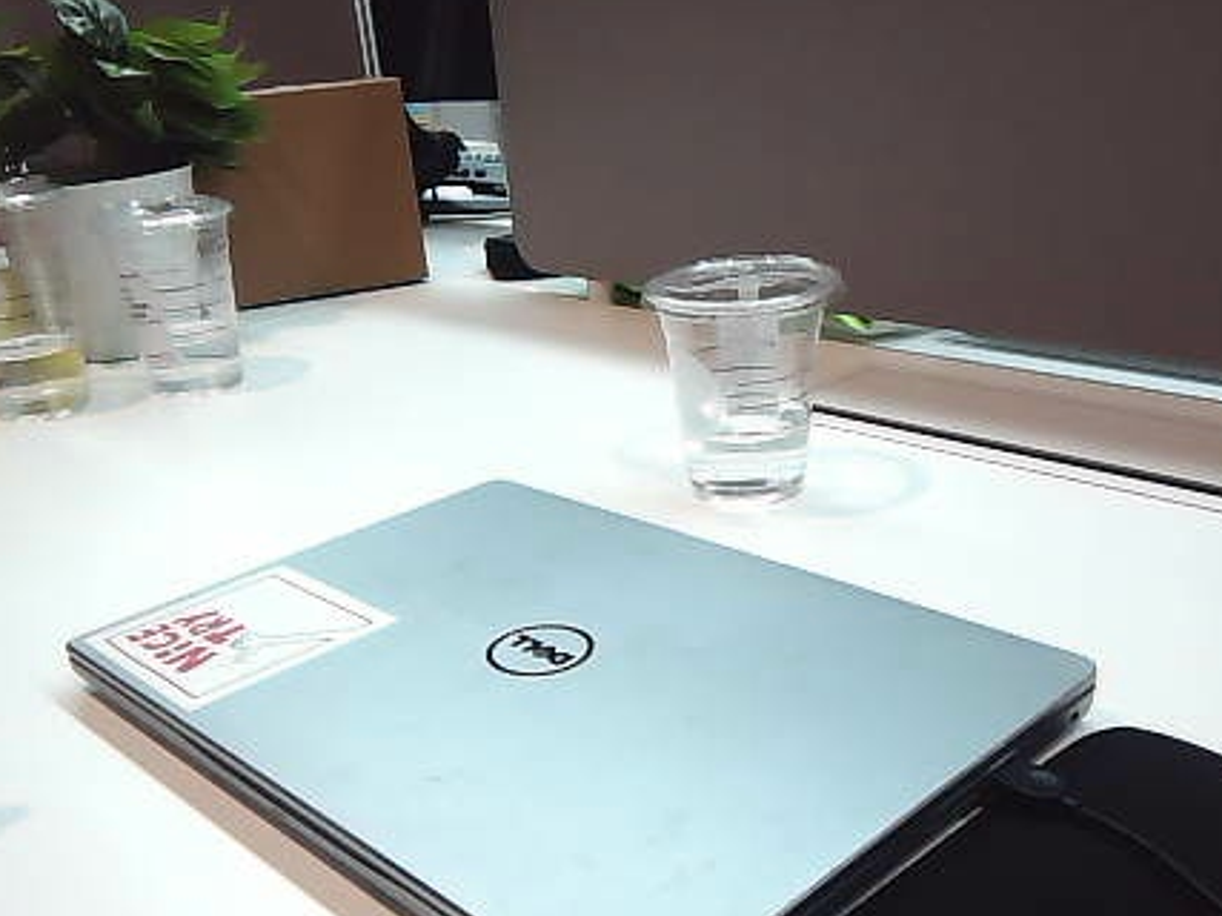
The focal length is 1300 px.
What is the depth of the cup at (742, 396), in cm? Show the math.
Real span ≈ 12.0 cm
Edges: (742, 256), (742, 499)
Span in pixels = 499 - 256 = 243 px
Depth = focal length * real span / span in pixels = 1300 * 12.0 / 243 = 64.2 cm
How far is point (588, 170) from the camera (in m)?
1.02
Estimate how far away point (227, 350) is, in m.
0.92
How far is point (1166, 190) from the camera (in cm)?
69.6
